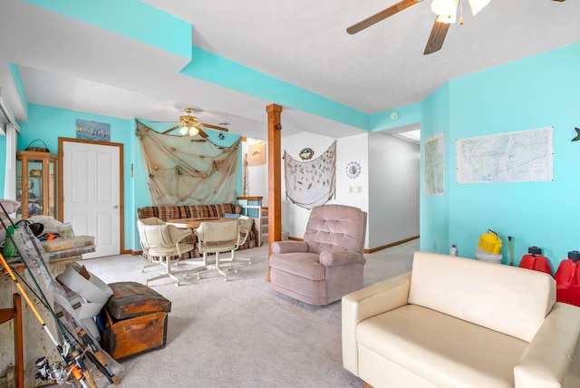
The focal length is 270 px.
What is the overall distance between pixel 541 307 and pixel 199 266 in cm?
402

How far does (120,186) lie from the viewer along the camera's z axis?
513cm

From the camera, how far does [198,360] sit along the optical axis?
1.92 m

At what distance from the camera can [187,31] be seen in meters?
2.35

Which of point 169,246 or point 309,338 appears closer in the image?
point 309,338

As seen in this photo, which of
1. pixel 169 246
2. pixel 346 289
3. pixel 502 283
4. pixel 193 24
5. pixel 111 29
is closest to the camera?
pixel 502 283

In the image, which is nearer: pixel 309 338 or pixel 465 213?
pixel 309 338

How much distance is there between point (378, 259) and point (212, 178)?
12.8 feet

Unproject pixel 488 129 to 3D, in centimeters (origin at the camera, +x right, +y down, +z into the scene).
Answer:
(249, -81, 339)

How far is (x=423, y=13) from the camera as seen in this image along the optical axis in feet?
7.41

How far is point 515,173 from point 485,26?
1708 millimetres

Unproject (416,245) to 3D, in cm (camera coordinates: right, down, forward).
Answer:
(277, 112, 592)

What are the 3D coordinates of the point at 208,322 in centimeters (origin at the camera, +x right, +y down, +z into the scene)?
(-74, 117, 246)

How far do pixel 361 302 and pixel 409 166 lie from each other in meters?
5.52

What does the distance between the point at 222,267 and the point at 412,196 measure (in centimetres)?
482

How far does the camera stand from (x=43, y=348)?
1.70 meters

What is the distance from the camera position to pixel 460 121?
3.60 m

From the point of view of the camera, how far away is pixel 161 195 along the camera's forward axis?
17.6 feet

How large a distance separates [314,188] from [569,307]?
4.83 meters

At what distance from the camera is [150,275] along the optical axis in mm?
3863

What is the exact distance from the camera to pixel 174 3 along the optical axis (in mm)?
2098

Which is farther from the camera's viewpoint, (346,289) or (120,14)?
(346,289)

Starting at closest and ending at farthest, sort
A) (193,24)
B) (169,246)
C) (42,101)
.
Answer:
(193,24)
(169,246)
(42,101)
